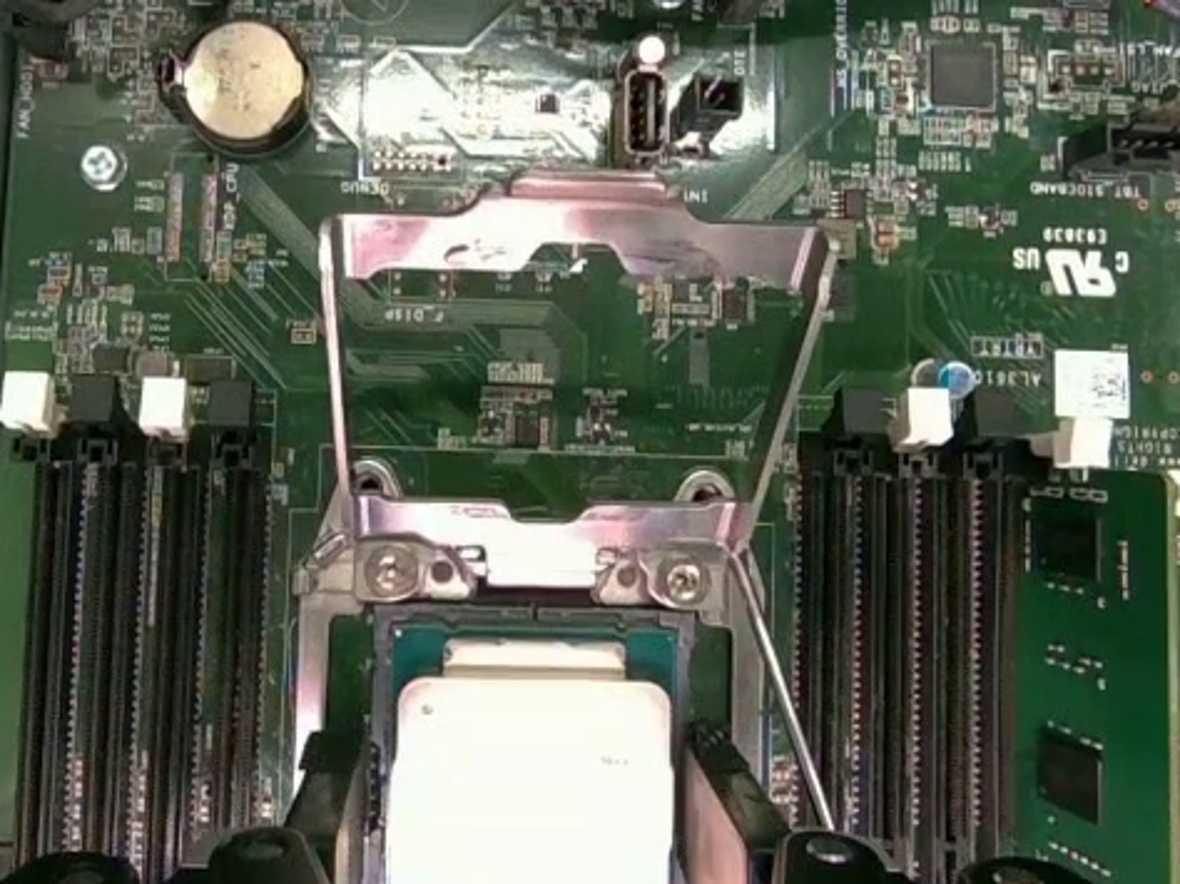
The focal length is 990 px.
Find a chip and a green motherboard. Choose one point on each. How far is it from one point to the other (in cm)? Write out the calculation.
Chip: at (959, 65), depth ≈ 17.0 cm
Green motherboard: at (904, 125), depth ≈ 16.9 cm
Difference in the image plane ≈ 1.4 cm
Depth difference = 17.0 - 16.9 = 0.1 cm
Distance = sqrt(difference in the image plane^2 + depth difference^2) = sqrt(1.4^2 + 0.1^2) = 1.4 cm
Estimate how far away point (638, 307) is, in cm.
16.6
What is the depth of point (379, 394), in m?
0.16
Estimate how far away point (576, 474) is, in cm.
16.3
